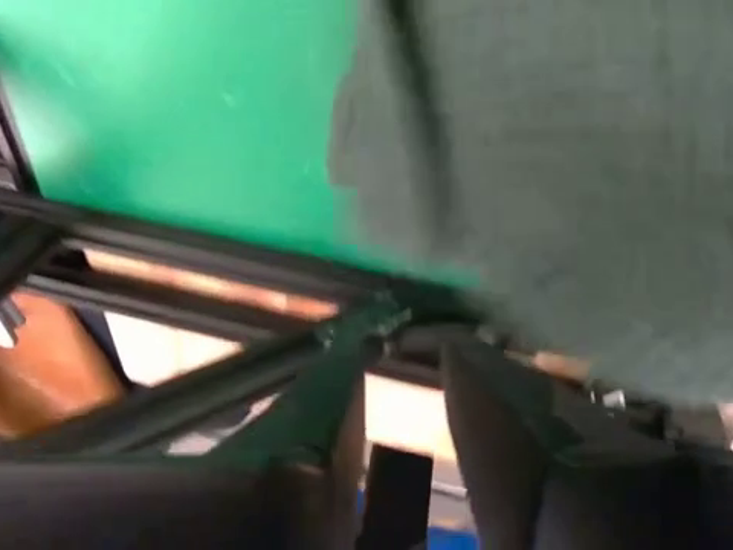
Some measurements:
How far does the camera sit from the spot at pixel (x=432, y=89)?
The depth is 0.205 m.
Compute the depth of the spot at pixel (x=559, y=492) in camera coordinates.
Maybe 0.059 m.
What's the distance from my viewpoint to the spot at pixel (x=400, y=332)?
I'd estimate 0.256 m.
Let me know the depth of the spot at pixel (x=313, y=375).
About 0.079 m from the camera.
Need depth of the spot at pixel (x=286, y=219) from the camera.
Roughly 0.264 m.
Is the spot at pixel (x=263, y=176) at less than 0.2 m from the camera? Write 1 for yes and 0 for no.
0
